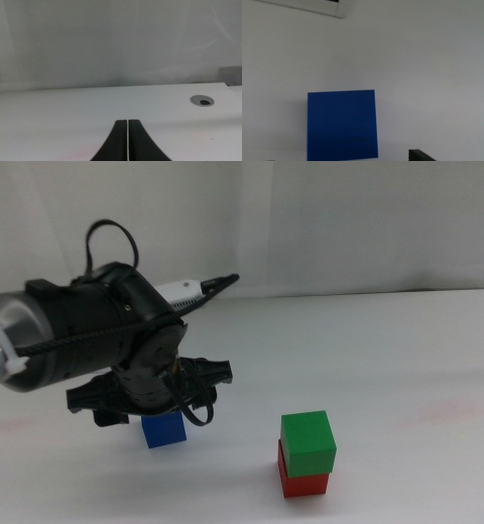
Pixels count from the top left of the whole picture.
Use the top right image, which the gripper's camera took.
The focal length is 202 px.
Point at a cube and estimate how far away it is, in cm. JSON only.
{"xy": [342, 124], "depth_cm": 14.2}
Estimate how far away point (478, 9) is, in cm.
20.2
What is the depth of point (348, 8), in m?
0.204
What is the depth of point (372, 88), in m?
0.195
